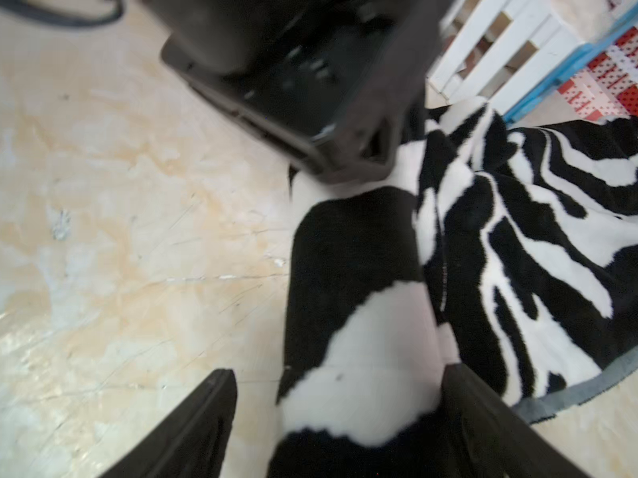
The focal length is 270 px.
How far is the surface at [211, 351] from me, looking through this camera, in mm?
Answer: 157 mm
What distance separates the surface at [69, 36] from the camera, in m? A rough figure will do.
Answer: 0.21 m
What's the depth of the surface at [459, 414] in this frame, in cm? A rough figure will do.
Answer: 8 cm
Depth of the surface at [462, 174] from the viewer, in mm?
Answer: 207 mm
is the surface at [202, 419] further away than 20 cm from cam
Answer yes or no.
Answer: no
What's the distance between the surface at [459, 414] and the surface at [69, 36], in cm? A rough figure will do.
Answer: 32 cm
